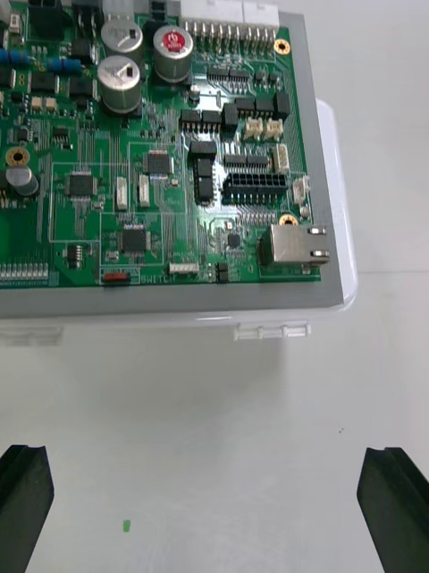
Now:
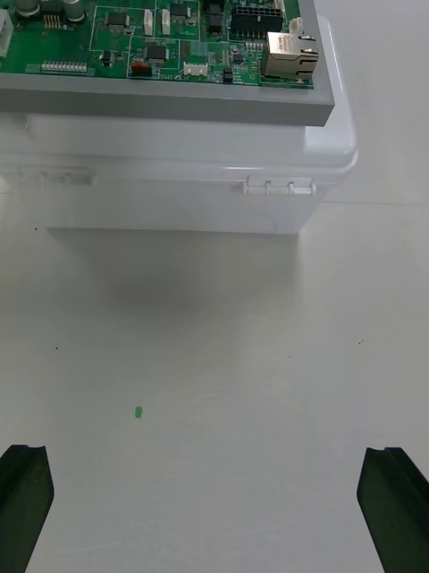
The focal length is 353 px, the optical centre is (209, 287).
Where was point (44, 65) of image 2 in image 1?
out of view
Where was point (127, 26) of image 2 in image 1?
[94, 196]
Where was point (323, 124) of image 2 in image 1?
[327, 307]
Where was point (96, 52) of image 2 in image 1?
[58, 244]
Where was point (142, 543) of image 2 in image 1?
out of view
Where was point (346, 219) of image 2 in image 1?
hidden
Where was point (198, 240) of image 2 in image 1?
[179, 328]
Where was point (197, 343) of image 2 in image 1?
[181, 446]
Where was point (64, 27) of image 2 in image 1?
[13, 204]
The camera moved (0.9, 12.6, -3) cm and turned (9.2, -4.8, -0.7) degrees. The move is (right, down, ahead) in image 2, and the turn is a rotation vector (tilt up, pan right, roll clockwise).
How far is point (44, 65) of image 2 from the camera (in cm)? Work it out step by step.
In image 1: out of view, so can't triangulate
Depth: about 17.3 cm
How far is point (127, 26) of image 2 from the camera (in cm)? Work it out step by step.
In image 1: (94, 196)
Lens distortion: small
Without the rotation = (94, 196) rotated by (-9.2, 4.8, 0.7) degrees = (129, 255)
Disparity in y = 255 - 26 = 229 px
Pixels from centre = 255 - 287 = -32 px
Depth = (focal length * move down - pixels from centre * move ahead) / disparity = (353 * 12.6 - (-32) * (-3)) / 229 = (4447.8 - 96) / 229 = 4351.8 / 229 = 19.0 cm
